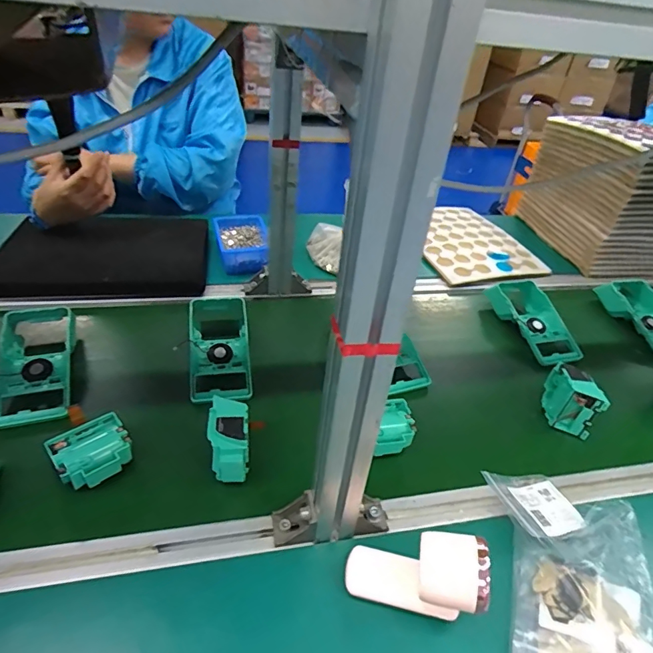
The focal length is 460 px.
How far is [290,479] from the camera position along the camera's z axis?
0.516 meters

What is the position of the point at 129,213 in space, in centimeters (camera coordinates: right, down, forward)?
(-45.3, -26.0, 105.7)

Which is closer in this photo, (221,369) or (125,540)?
(125,540)

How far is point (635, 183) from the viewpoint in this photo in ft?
2.798

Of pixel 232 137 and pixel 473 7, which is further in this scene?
pixel 232 137

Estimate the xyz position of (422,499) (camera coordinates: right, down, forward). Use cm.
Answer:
(11.0, 19.8, 52.4)

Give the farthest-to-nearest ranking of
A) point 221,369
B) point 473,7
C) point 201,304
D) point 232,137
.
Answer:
point 232,137 → point 201,304 → point 221,369 → point 473,7

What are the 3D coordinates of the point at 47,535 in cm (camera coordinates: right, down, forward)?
(-27.9, 20.9, 46.0)

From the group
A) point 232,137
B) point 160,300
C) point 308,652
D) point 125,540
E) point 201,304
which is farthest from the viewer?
point 232,137

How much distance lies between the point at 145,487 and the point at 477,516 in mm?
375

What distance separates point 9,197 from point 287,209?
0.660 meters

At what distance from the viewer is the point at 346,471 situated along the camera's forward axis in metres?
0.408

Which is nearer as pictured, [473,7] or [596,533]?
[473,7]

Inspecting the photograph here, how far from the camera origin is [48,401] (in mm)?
582

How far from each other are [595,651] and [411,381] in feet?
1.147

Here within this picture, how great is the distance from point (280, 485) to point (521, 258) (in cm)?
72.2

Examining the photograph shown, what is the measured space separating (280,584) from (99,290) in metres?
0.588

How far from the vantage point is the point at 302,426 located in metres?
0.555

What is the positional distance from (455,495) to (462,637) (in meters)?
0.149

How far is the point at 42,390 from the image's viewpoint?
1.947 ft

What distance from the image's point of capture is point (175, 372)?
2.209 ft

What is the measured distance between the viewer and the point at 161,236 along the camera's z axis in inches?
35.18

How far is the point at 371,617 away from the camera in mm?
417
